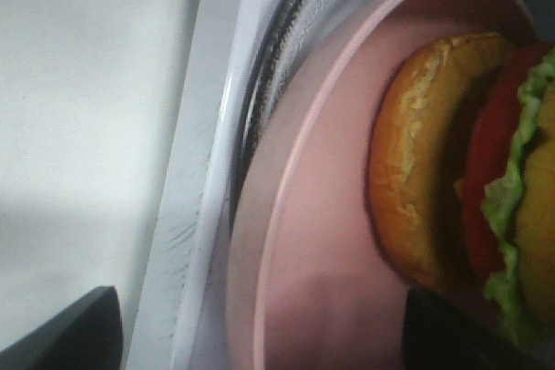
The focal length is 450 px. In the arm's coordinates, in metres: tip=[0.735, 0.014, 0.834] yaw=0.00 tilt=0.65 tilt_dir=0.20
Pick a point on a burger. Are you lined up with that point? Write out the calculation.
Burger: pixel (493, 198)
Spot straight below the gripper: (200, 278)
Gap right in the image: about 0.063 m
Gap up in the image: about 0.029 m
Image right, in the arm's axes = (cos(yaw), sin(yaw)) = (cos(0.00), sin(0.00)) = (1.000, 0.000)
Image up, in the arm's axes = (-sin(yaw), cos(yaw)) = (0.000, 1.000)
Move = gap right * image right + gap up * image up = 0.063 * (1.000, 0.000) + 0.029 * (0.000, 1.000) = (0.063, 0.029) m
New position = tip + move = (0.735, 0.014) + (0.063, 0.029) = (0.798, 0.043) m
Distance to move = sqrt(0.063^2 + 0.029^2) = 0.069 m
Lined up (within 0.02 m)? 0.069 >= 0.02, so no
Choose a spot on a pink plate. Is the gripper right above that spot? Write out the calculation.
Pink plate: pixel (316, 300)
Spot straight below the gripper: (200, 278)
Gap right in the image: about 0.045 m
Gap up in the image: about -0.017 m
Image right, in the arm's axes = (cos(yaw), sin(yaw)) = (cos(0.00), sin(0.00)) = (1.000, 0.000)
Image up, in the arm's axes = (-sin(yaw), cos(yaw)) = (0.000, 1.000)
Move = gap right * image right + gap up * image up = 0.045 * (1.000, 0.000) + (-0.017) * (0.000, 1.000) = (0.045, -0.017) m
New position = tip + move = (0.735, 0.014) + (0.045, -0.017) = (0.780, -0.003) m
Distance to move = sqrt(0.045^2 + (-0.017)^2) = 0.048 m
Lined up (within 0.02 m)? 0.048 >= 0.02, so no
